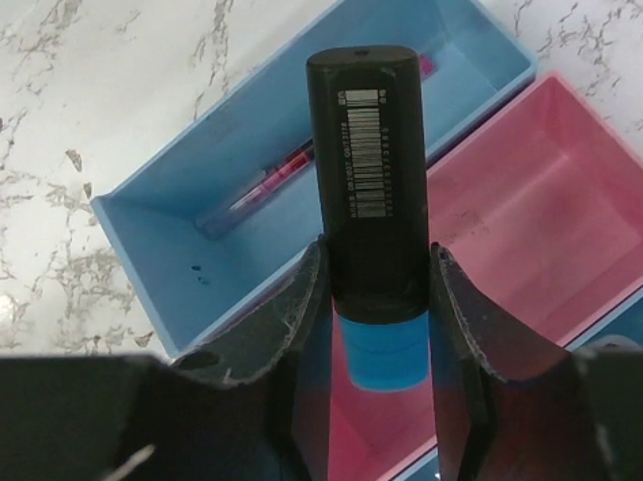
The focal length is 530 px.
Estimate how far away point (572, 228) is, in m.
0.240
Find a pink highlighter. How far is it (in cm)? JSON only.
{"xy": [218, 223], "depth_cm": 26.9}
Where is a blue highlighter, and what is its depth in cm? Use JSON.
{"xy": [365, 88], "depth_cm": 11.1}
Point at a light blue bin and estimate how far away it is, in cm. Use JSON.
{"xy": [193, 281], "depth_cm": 22.8}
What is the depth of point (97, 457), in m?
0.031
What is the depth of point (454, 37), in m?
0.255
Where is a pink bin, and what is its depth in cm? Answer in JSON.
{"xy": [559, 223], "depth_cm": 24.2}
